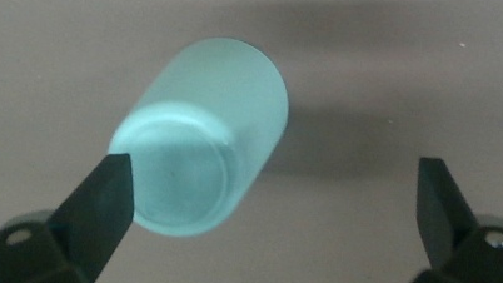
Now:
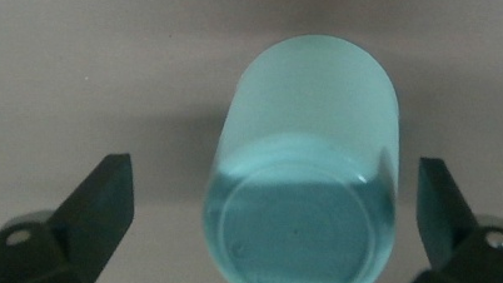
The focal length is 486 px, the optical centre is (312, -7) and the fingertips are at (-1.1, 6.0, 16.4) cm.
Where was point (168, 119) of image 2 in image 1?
[105, 108]
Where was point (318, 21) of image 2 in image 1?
[219, 27]
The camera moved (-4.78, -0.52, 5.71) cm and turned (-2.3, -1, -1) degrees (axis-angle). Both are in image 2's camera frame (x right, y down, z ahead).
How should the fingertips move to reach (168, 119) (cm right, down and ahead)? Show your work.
In image 1: (105, 108)
Lens distortion: small
Corrected for the turn = (105, 108) rotated by (2.3, 1, 1) degrees = (115, 83)
Shift in x = 115 − 168 = -53 px
Pixels from centre = 115 − 312 = -197 px
Depth = (focal length × move right − pixels from centre × move ahead) ÷ shift = (486 × (-4.78) − (-197) × 5.71) ÷ (-53) = (-2323.08 − (-1124.87)) ÷ (-53) = -1198.21 ÷ (-53) = 22.6 cm
Right of the camera = (x − centre x) × depth ÷ focal length = (168 − 312) × 22.6 ÷ 486 = -6.7 cm
Down from the camera = (y − centre y) × depth ÷ focal length = (119 − (-7)) × 22.6 ÷ 486 = 5.9 cm
From the fingertips = (right, down, depth) − fingertips = (-6.7, 5.9, 22.6) − (-1.1, 6.0, 16.4) = (-5.6, -0.1, 6.2) cm
Between the fingers? no
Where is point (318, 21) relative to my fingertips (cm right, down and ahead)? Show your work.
In image 1: (219, 27)
Lens distortion: small
Corrected for the turn = (219, 27) rotated by (2.3, 1, 1) degrees = (228, 6)
Shift in x = 228 − 318 = -90 px
Pixels from centre = 228 − 312 = -84 px
Depth = (focal length × move right − pixels from centre × move ahead) ÷ shift = (486 × (-4.78) − (-84) × 5.71) ÷ (-90) = (-2323.08 − (-479.64)) ÷ (-90) = -1843.44 ÷ (-90) = 20.5 cm
Right of the camera = (x − centre x) × depth ÷ focal length = (318 − 312) × 20.5 ÷ 486 = 0.3 cm
Down from the camera = (y − centre y) × depth ÷ focal length = (21 − (-7)) × 20.5 ÷ 486 = 1.2 cm
From the fingertips = (right, down, depth) − fingertips = (0.3, 1.2, 20.5) − (-1.1, 6.0, 16.4) = (1.4, -4.8, 4.1) cm
Between the fingers? no
